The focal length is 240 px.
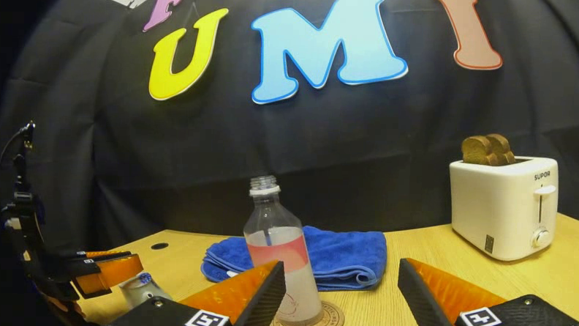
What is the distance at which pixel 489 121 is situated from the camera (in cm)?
36.8

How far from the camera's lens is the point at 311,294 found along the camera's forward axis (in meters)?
0.207

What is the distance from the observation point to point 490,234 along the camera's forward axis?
231 millimetres

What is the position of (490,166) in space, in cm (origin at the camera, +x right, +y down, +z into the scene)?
(29.1, 0.6, 25.1)

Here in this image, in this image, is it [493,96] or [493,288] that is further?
[493,96]

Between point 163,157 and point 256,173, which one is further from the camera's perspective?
point 163,157

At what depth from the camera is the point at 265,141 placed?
1.785 ft

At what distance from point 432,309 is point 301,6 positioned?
71.1 centimetres

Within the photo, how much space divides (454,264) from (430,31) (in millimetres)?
567

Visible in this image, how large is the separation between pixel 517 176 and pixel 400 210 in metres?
0.294

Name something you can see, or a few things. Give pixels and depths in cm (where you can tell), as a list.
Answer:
- water bottle (282, 253)
- folded blue towel (324, 257): 34.9 cm
- wooden table (574, 283)
- teapot (140, 290)
- white toaster (504, 206): 20.5 cm

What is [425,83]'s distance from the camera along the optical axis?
1.356 ft

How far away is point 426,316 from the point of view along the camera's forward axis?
7.3cm

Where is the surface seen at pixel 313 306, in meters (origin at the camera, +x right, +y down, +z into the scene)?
(0.017, 0.174, 0.208)

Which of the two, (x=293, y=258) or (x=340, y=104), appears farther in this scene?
(x=340, y=104)

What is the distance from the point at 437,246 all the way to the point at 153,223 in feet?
2.853

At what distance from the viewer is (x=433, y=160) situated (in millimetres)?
424

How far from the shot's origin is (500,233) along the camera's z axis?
20.9cm
